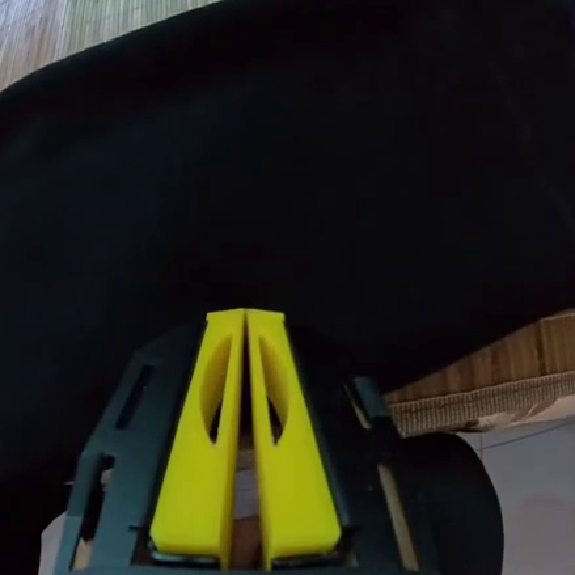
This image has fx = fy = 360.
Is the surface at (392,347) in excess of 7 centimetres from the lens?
Yes
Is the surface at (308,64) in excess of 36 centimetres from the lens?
No
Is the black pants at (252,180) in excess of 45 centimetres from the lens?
No
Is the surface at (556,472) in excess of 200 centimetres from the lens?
No
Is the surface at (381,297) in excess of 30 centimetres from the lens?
No
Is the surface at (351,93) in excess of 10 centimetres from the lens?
Yes
